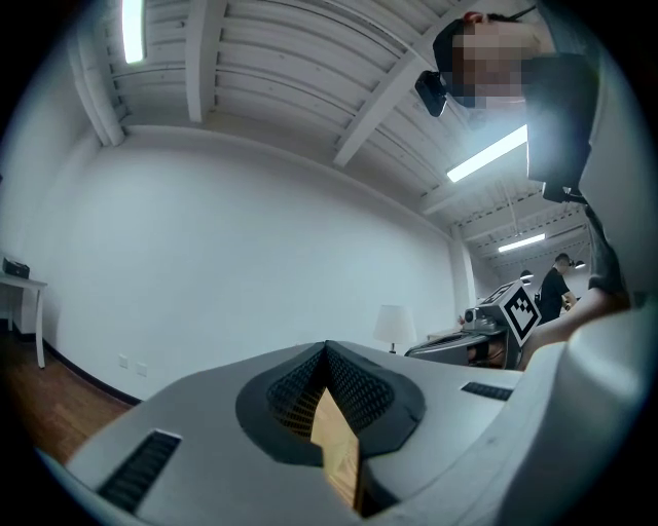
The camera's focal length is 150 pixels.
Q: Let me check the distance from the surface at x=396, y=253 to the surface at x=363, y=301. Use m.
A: 0.74
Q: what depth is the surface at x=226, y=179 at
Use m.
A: 1.07
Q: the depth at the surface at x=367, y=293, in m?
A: 1.43
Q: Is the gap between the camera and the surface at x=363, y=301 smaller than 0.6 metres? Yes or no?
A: No.
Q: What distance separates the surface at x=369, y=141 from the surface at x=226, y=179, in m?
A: 1.44
